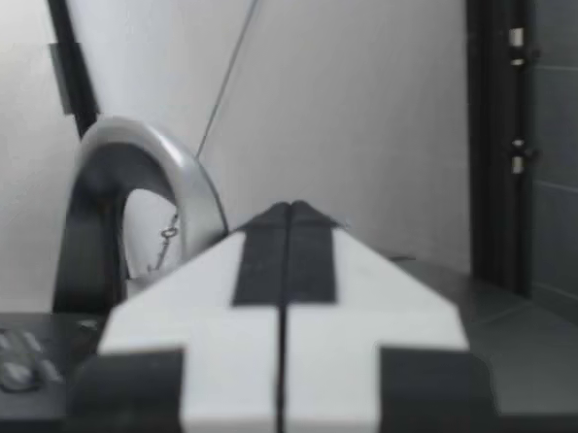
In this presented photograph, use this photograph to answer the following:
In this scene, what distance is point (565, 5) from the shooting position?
234 mm

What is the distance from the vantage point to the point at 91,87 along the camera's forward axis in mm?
690

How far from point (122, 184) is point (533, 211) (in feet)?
0.583

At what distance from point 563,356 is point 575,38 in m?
0.119

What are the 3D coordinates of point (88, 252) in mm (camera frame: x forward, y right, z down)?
(221, -72, 13)

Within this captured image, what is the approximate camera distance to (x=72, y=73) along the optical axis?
68.6 centimetres

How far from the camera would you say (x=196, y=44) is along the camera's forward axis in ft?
1.613

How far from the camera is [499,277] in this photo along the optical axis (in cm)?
27.9

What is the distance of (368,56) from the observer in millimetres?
348

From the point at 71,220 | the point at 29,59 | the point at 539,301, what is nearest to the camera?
the point at 71,220

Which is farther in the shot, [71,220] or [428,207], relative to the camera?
[428,207]

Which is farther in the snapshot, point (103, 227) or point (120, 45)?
point (120, 45)

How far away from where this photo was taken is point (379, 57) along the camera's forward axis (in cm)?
34.2

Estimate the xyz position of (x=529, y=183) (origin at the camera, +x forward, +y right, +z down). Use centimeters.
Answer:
(26.8, 10.4, -1.4)

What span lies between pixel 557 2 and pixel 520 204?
8.3cm

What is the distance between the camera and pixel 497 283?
0.280 m

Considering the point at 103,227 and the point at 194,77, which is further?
the point at 194,77

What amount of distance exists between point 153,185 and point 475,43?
15.3 centimetres

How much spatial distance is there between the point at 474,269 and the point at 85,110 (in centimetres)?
54.0

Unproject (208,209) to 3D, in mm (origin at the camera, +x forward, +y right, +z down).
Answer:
(141, -18, -2)

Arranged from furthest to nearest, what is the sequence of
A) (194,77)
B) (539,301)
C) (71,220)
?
(194,77), (539,301), (71,220)

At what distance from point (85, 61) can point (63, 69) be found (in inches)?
1.11

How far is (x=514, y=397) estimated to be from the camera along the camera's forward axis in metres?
0.192
